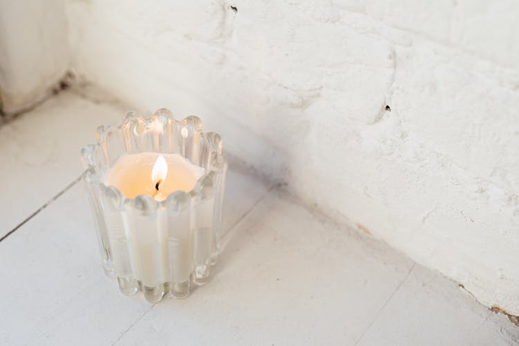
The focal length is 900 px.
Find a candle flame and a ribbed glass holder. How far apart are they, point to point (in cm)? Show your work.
Candle flame: pixel (159, 171), depth ≈ 46.9 cm
Ribbed glass holder: pixel (150, 222), depth ≈ 44.4 cm
Gap across the image ≈ 2.5 cm
Depth gap = 46.9 - 44.4 = 2.5 cm
Distance = sqrt(gap across the image^2 + depth gap^2) = sqrt(2.5^2 + 2.5^2) = 3.5 cm
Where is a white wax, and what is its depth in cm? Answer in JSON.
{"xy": [161, 228], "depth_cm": 44.8}
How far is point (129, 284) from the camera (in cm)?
48.2
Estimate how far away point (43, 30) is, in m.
0.573
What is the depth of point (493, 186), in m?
0.447
